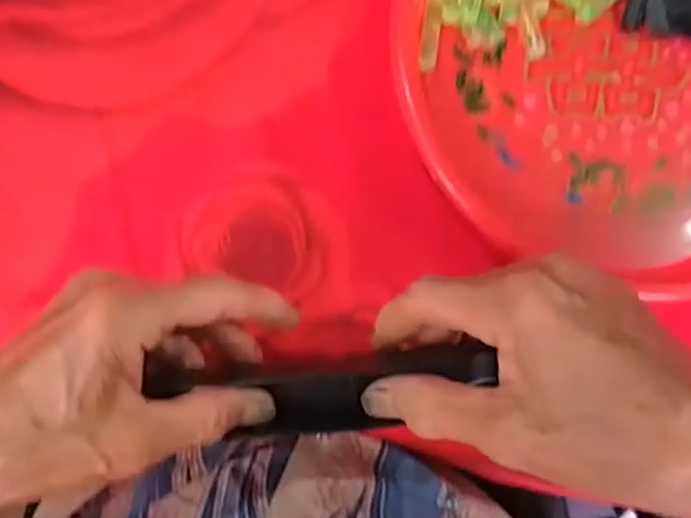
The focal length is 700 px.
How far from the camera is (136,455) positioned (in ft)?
0.777

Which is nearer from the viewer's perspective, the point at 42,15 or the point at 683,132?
the point at 42,15

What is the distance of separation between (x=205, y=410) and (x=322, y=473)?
4.12 inches

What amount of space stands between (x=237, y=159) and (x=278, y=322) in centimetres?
11.5

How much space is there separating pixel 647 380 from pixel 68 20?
1.063 ft

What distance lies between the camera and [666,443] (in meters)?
0.212

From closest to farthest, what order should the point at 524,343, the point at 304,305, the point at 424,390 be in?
the point at 524,343 < the point at 424,390 < the point at 304,305

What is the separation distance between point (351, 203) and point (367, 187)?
0.012 meters

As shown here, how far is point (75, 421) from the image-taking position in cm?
22.8

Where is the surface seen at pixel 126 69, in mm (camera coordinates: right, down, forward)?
(-116, -99, 368)

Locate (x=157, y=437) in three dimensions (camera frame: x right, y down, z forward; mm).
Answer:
(-68, 64, 242)

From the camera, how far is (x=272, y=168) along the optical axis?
36.5 centimetres

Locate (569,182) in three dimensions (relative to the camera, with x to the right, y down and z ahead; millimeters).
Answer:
(119, -40, 387)

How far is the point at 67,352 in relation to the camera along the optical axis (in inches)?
9.06

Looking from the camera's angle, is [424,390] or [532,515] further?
[532,515]

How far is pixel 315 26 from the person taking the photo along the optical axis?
0.387 metres

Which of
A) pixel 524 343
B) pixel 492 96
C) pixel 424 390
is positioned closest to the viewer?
pixel 524 343

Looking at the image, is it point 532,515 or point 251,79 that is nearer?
point 251,79

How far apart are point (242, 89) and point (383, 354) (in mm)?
164

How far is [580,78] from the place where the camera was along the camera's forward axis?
39.9 centimetres

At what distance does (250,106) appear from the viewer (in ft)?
1.213

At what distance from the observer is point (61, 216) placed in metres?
0.350

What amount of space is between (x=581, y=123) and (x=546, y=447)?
0.738 feet
